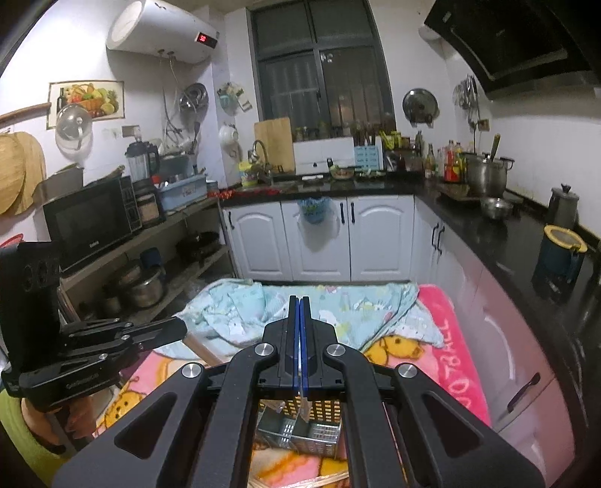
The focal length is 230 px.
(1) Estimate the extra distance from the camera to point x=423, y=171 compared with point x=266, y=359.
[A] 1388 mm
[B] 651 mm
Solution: A
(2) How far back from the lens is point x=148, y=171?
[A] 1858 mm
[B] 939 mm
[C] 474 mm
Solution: B
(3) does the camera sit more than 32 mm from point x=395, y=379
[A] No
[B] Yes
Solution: B
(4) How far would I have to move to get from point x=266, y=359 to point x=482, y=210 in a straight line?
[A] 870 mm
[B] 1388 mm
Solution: A
